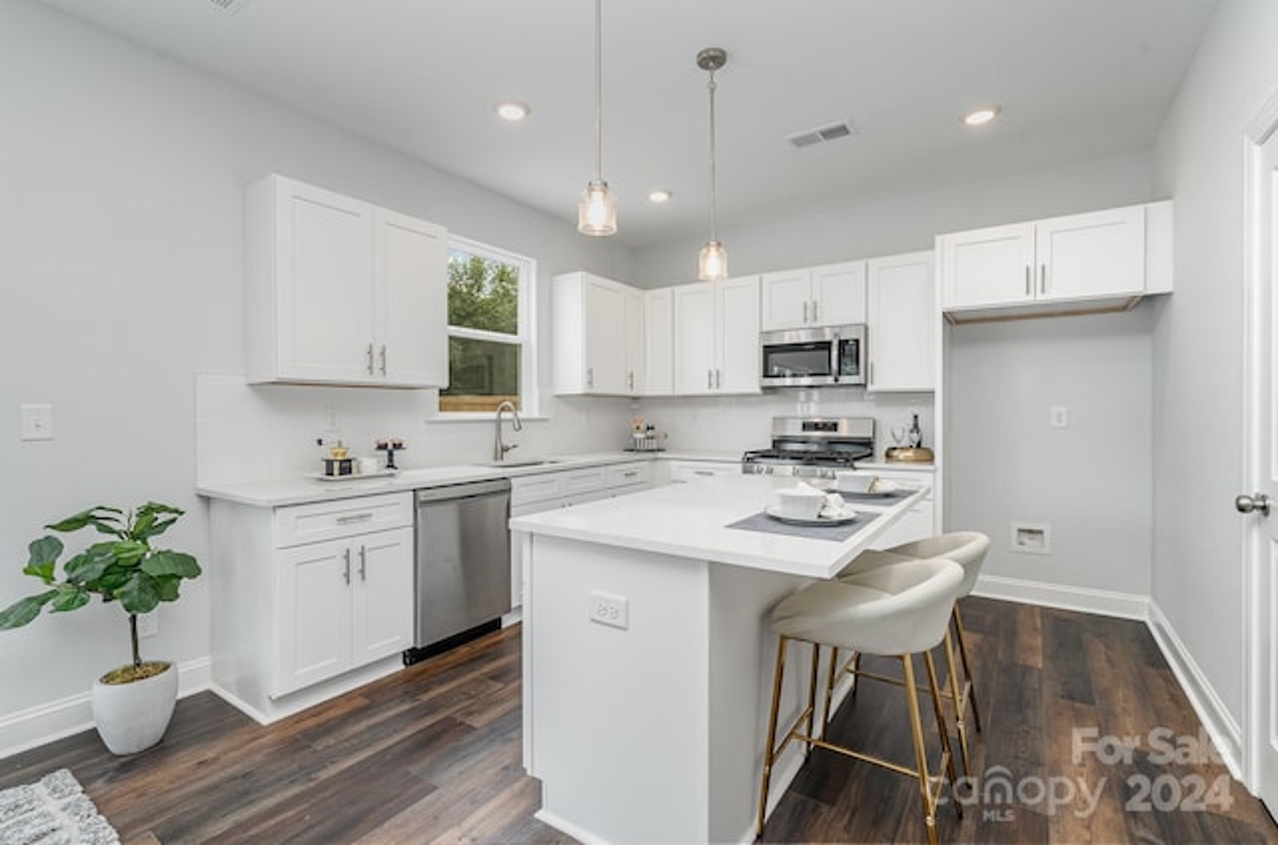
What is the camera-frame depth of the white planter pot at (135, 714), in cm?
216.0
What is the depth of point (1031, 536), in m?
3.903
